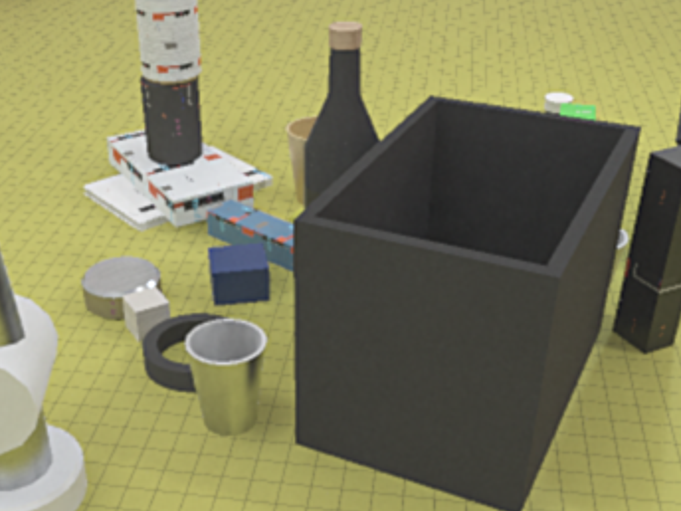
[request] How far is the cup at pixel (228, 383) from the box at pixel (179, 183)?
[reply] around 45.0 cm
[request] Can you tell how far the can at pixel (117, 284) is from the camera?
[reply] around 99.6 cm
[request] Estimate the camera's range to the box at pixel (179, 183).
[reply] around 118.7 cm
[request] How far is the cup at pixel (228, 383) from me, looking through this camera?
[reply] around 79.8 cm
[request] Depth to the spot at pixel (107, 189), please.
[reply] around 125.8 cm
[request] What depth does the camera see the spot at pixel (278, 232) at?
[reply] around 110.5 cm
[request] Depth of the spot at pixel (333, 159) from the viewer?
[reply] around 90.4 cm
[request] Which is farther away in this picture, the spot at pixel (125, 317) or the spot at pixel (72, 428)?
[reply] the spot at pixel (125, 317)
